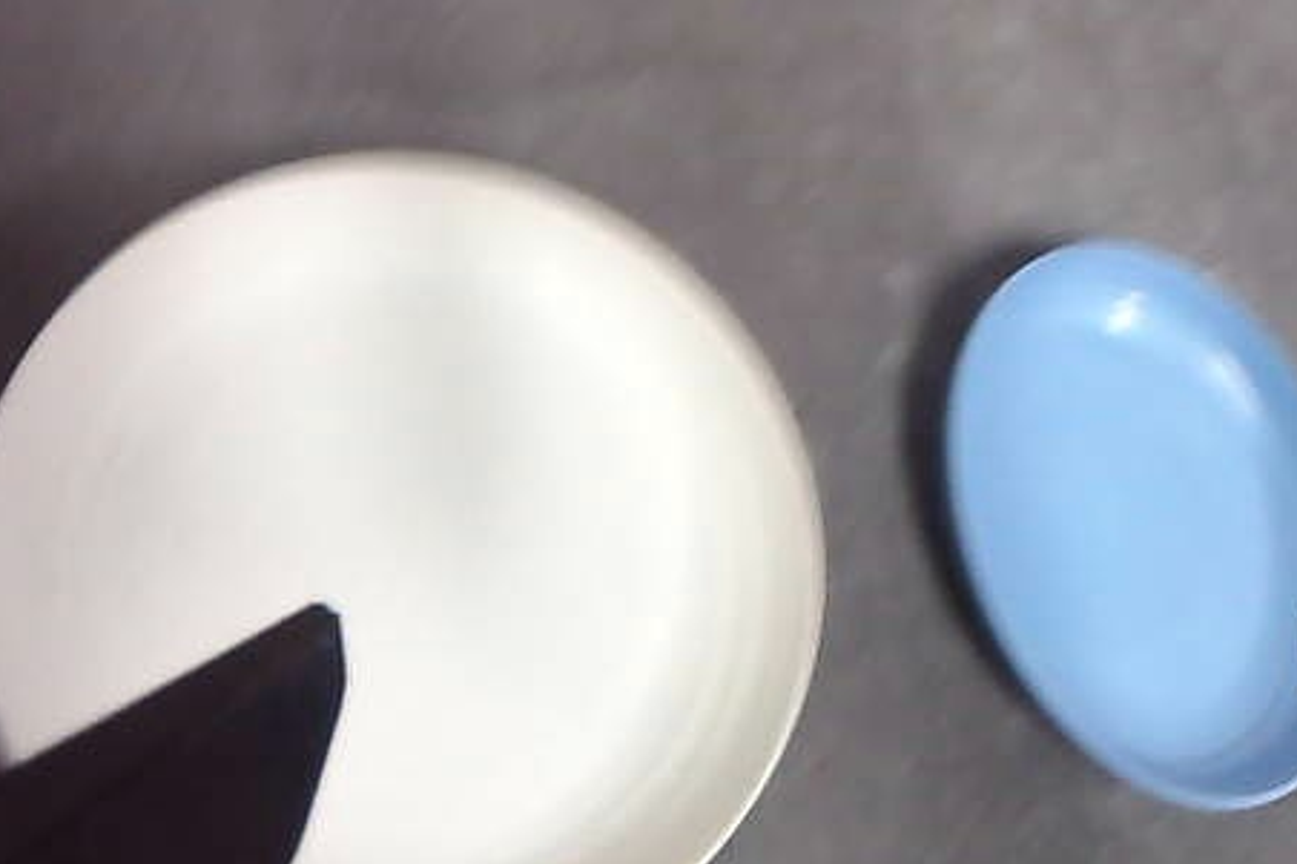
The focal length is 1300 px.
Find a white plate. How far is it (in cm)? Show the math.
Pixel: (394, 561)
Edges: (89, 280), (718, 851)
Size in the image = sqrt((718 - 89)^2 + (851 - 280)^2) = 850 px
Physical size ≈ 20.0 cm
Depth = focal length * physical size / size in the image = 1300 * 20.0 / 850 = 30.6 cm
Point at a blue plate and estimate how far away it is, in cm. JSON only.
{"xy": [1154, 518], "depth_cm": 47.7}
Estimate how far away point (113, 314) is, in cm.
29.9
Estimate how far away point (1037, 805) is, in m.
0.41
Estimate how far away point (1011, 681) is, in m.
0.42
